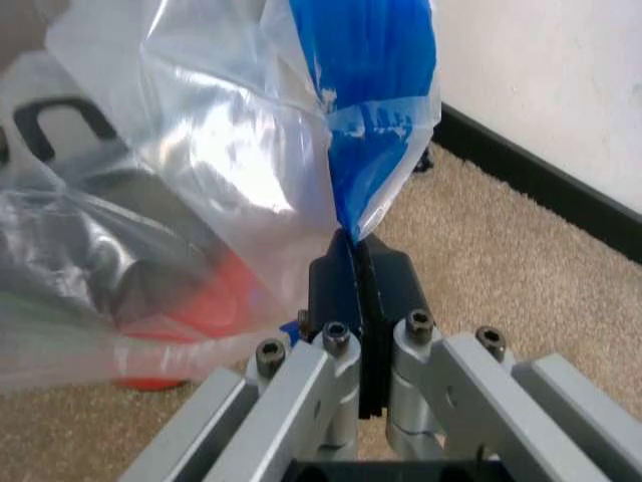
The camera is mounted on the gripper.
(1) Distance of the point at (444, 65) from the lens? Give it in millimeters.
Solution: 426 millimeters
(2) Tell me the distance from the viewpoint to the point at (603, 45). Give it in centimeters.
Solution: 34.5 centimeters
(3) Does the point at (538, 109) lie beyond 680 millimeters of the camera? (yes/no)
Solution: No
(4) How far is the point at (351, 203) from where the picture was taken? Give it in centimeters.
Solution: 12.8 centimeters
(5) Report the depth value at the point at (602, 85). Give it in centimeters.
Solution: 36.6 centimeters
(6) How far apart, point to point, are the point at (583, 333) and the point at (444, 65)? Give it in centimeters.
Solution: 31.2 centimeters
